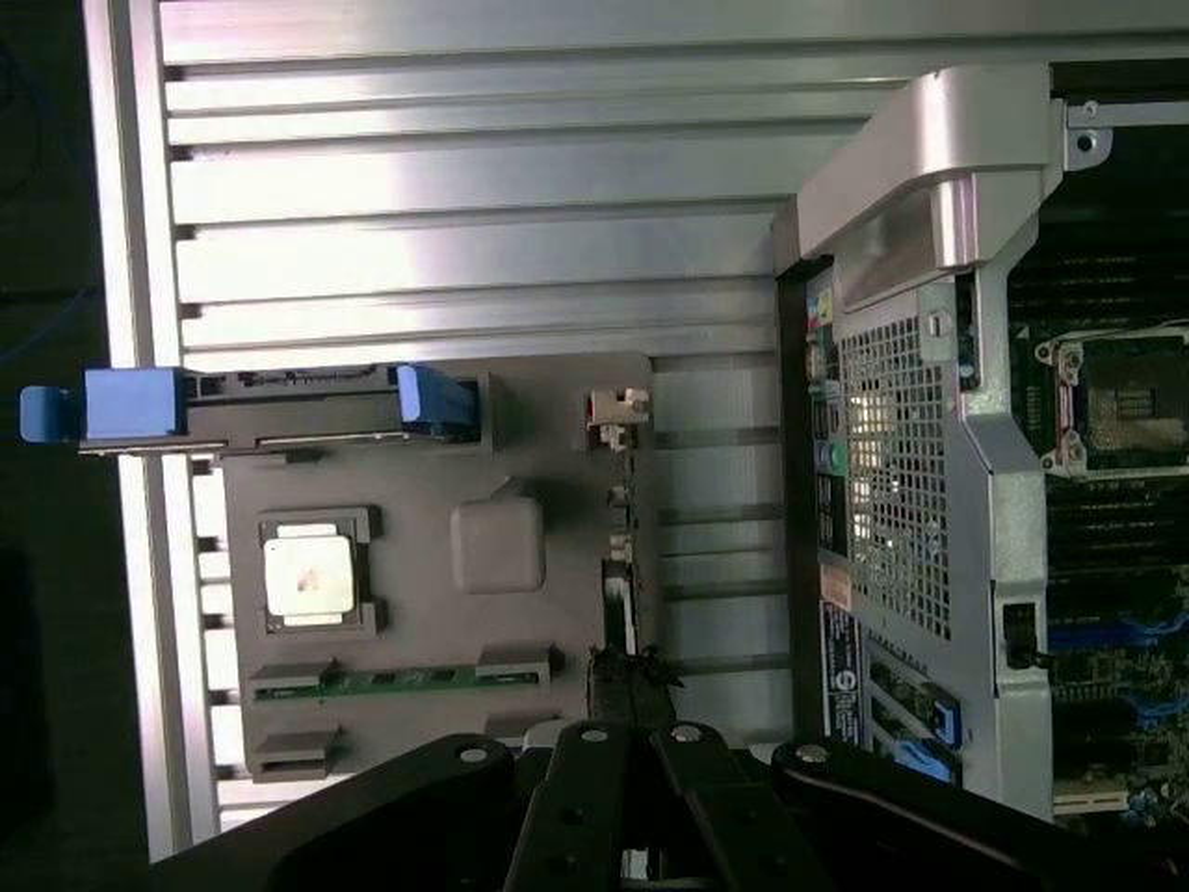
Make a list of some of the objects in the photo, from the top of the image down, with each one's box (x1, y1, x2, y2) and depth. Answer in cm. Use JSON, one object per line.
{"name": "blue and black bracket", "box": [20, 364, 481, 453], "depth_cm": 21.5}
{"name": "CPU processor", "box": [264, 526, 355, 626], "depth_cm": 35.5}
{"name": "green RAM module", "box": [255, 665, 539, 701], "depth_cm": 35.9}
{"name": "blue and black bracket", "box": [921, 682, 962, 749], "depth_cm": 24.7}
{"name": "blue and black bracket", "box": [892, 738, 962, 786], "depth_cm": 26.5}

